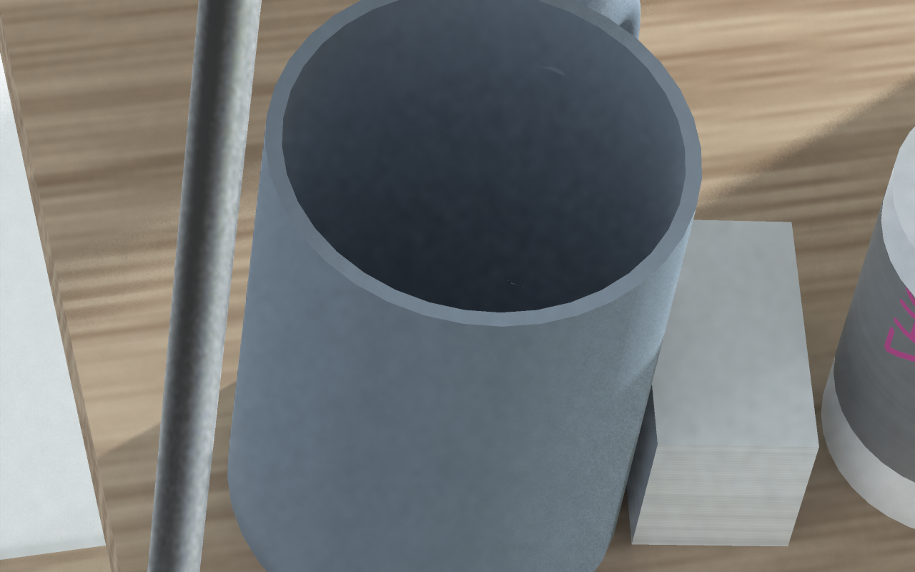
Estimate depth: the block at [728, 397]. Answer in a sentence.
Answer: The z-distance from the camera to the block at [728, 397] is 83.0 centimeters.
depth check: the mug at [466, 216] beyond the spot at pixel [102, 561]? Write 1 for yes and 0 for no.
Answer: 0
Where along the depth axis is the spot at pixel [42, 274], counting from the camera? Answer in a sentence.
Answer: From the lens, the spot at pixel [42, 274] is about 120.9 centimeters away.
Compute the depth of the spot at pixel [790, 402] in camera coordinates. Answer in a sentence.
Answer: Seen from the camera, the spot at pixel [790, 402] lies at a depth of 83.1 centimeters.
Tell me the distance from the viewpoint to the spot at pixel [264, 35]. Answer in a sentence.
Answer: Seen from the camera, the spot at pixel [264, 35] lies at a depth of 91.8 centimeters.
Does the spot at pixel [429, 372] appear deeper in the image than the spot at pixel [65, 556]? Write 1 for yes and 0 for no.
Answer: 0
